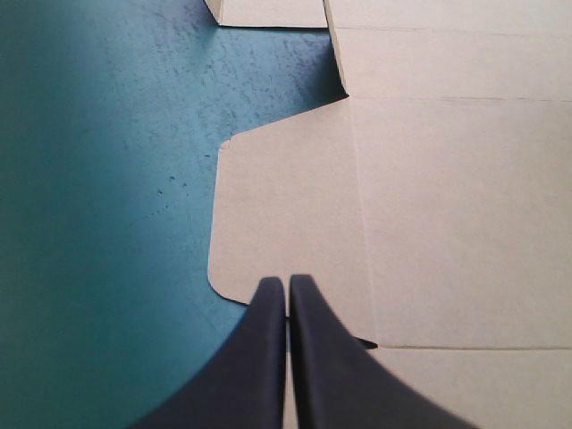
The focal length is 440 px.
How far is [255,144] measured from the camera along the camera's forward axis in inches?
13.06

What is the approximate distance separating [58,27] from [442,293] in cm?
37.7

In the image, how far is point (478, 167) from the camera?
332 mm

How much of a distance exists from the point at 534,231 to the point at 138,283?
0.864 ft

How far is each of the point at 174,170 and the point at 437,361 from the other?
208 mm

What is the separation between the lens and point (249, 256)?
0.280 meters

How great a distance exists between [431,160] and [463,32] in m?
0.166

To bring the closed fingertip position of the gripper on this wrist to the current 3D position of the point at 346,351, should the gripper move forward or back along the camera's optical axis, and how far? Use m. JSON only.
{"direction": "back", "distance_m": 0.041}

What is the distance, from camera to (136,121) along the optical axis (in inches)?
13.26

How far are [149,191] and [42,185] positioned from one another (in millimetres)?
71

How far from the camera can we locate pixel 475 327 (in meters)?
0.264

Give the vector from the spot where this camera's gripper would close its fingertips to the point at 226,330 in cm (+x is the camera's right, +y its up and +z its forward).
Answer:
(-3.4, -4.8, 13.5)

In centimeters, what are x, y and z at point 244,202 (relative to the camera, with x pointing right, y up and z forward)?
(-2.6, -0.7, 30.3)

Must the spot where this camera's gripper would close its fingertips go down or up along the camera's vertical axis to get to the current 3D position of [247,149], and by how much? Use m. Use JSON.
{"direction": "up", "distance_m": 0.064}

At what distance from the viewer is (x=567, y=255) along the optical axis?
0.297 meters

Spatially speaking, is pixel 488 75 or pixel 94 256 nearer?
pixel 94 256

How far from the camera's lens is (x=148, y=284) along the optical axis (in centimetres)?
26.7

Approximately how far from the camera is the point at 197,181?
1.017 feet

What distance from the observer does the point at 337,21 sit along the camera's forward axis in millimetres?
420

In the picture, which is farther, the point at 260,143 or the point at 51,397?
the point at 260,143

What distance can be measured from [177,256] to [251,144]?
0.102 metres

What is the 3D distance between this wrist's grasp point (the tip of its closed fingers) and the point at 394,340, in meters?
0.160

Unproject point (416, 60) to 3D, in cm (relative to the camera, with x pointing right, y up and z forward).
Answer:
(12.0, 11.8, 39.5)

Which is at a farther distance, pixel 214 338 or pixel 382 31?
pixel 382 31

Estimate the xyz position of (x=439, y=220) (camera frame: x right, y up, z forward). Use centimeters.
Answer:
(10.7, -1.9, 30.4)
